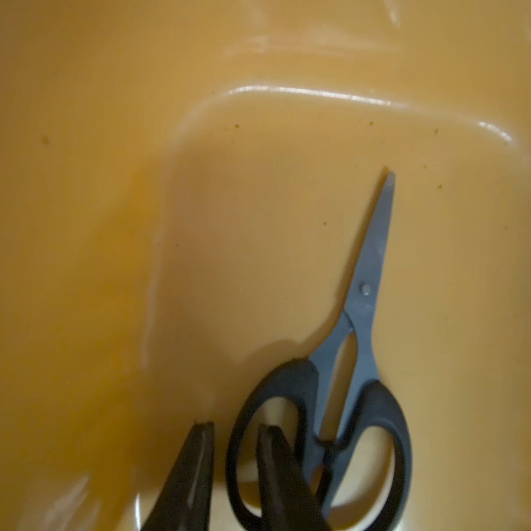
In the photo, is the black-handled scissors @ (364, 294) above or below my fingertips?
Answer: In the photo, the black-handled scissors @ (364, 294) is above the fingertips.
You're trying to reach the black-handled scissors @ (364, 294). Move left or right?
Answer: I'd say right.
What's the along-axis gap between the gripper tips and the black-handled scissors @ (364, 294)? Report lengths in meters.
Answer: About 0.023 meters.
